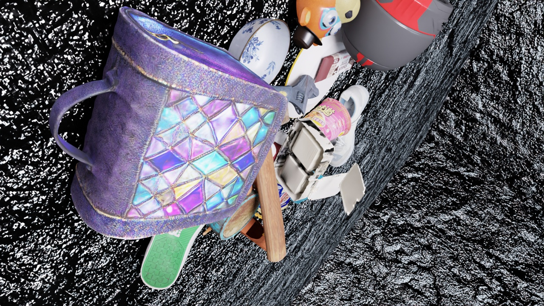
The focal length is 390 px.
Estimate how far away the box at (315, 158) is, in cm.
73.9
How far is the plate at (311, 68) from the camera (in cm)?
80.7
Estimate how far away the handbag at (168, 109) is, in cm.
42.3
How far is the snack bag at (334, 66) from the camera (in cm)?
80.6
